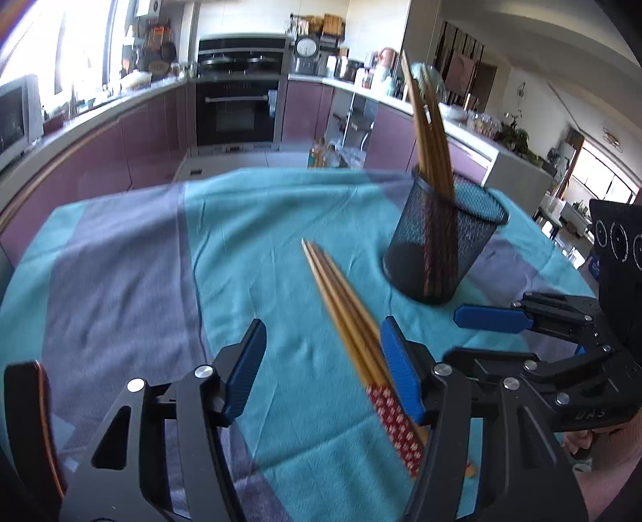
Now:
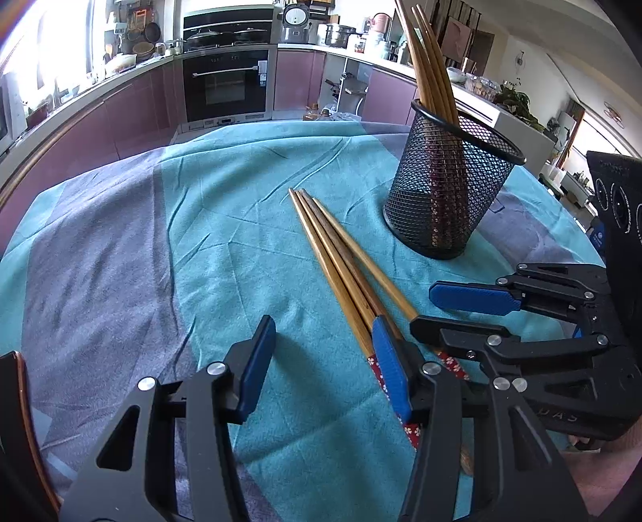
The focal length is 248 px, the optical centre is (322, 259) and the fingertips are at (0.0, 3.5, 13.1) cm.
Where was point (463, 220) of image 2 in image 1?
[452, 271]
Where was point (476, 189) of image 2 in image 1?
[465, 245]
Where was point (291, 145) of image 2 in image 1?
[303, 196]
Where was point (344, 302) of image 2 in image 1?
[347, 342]
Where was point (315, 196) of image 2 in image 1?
[323, 247]
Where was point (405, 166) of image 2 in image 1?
[404, 221]
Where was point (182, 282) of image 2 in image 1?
[209, 319]
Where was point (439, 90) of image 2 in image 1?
[438, 159]
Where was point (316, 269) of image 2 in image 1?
[324, 313]
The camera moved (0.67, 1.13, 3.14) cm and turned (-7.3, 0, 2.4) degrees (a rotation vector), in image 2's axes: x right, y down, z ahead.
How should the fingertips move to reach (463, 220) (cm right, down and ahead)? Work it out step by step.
Match in image 1: (452, 271)
Lens distortion: too large to triangulate
Depth: about 16.0 cm
Right of the camera: about 10.3 cm
Down from the camera: about -2.9 cm
From the fingertips = (right, down, depth) - fingertips = (10.3, -2.9, 16.0) - (0.0, 3.5, 13.1) = (10.3, -6.4, 2.9) cm
Between the fingers? no
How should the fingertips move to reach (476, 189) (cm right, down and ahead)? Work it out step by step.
Match in image 1: (465, 245)
Lens distortion: too large to triangulate
Depth: about 13.7 cm
Right of the camera: about 10.2 cm
Down from the camera: about -4.7 cm
From the fingertips = (right, down, depth) - fingertips = (10.2, -4.7, 13.7) - (0.0, 3.5, 13.1) = (10.2, -8.2, 0.6) cm
Between the fingers? no
